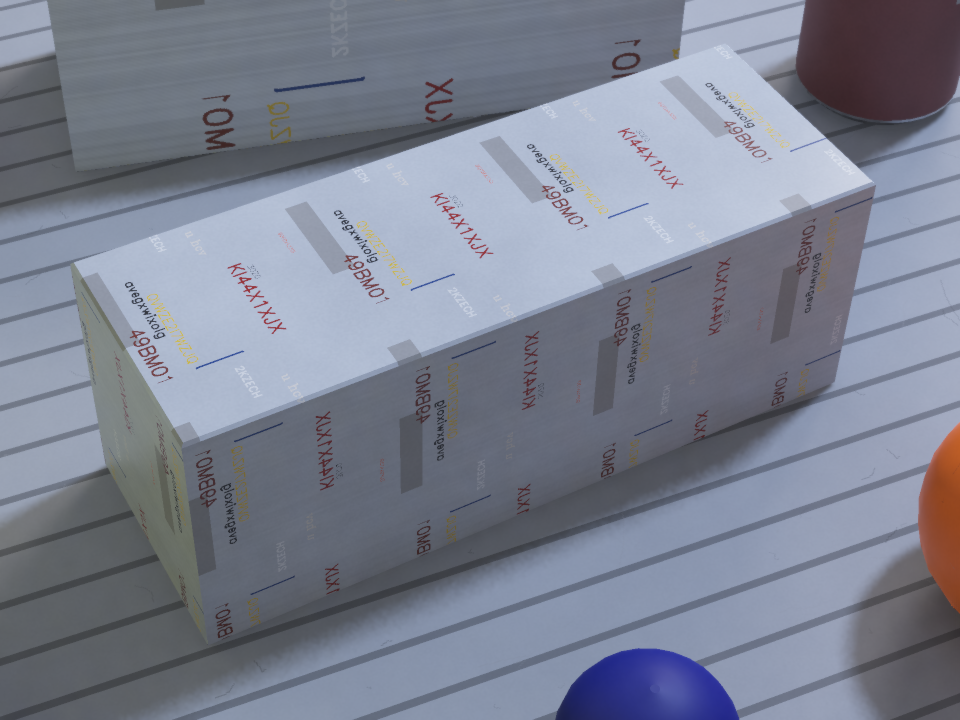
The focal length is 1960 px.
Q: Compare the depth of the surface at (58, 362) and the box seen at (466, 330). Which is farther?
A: The surface at (58, 362)
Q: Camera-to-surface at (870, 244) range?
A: 59.2cm
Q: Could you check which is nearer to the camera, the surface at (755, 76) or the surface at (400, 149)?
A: The surface at (755, 76)
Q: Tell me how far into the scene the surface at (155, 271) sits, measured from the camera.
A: 47.0cm
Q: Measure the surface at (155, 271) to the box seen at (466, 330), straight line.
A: 7.7cm
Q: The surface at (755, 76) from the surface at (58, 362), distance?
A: 20.9cm
